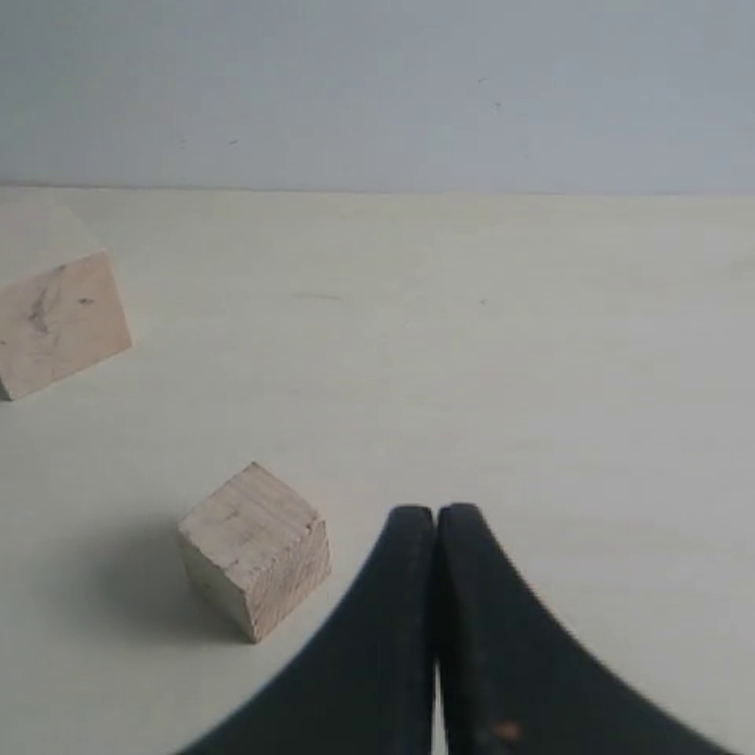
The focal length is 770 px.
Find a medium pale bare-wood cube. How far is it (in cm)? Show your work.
Position in the image: (255, 546)
Edge pixels: (204, 598), (302, 500)
Apparent size = √((302 - 204)² + (598 - 500)²) = 139 px
Real size ≈ 6.8 cm
Depth = focal length · real size / apparent size = 770 · 6.8 / 139 = 37.7 cm
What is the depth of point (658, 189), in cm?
67.1
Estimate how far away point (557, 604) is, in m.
0.388
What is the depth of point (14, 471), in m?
0.434
